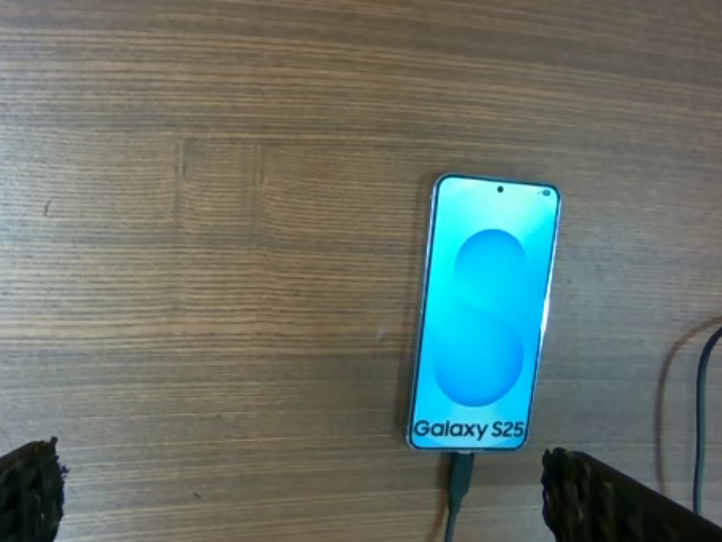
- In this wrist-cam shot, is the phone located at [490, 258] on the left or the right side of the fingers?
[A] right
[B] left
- A
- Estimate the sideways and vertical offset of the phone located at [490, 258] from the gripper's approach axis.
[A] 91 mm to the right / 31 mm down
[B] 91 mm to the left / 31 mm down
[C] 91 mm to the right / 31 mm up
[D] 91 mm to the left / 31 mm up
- A
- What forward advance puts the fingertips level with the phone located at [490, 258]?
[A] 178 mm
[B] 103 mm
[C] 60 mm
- A
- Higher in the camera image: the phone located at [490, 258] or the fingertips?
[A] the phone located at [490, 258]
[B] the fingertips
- A
